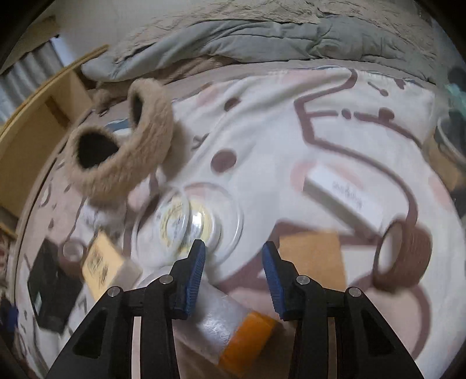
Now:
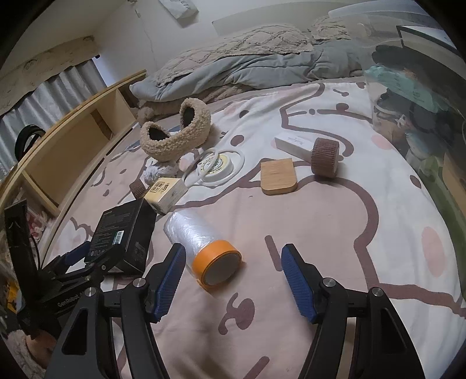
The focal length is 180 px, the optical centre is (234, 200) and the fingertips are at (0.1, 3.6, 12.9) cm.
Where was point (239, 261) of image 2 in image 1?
out of view
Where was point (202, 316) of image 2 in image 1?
out of view
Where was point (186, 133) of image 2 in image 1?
[126, 158]
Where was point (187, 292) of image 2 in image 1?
out of view
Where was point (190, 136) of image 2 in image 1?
[133, 161]
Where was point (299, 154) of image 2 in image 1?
[349, 218]
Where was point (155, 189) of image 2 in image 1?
[93, 269]
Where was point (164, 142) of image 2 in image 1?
[92, 176]
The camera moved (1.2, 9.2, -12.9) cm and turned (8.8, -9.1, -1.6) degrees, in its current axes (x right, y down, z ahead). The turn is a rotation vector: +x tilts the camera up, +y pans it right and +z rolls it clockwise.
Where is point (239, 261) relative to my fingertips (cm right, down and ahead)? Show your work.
Same point in image 1: out of view, so can't triangulate
Estimated depth ≈ 14.5 cm
Right of the camera ≈ 0.4 cm
Down from the camera ≈ 5.1 cm
Offset = (right, down, depth) − fingertips = (0.4, 5.1, 14.5) − (0.1, 3.6, 12.9) = (0.3, 1.5, 1.6) cm
Between the fingers? maybe
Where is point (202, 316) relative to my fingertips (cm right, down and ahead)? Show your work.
Same point in image 1: out of view, so can't triangulate
Estimated depth ≈ 12.7 cm
Right of the camera ≈ -2.7 cm
Down from the camera ≈ 9.7 cm
Offset = (right, down, depth) − fingertips = (-2.7, 9.7, 12.7) − (0.1, 3.6, 12.9) = (-2.8, 6.1, -0.2) cm
Between the fingers? no
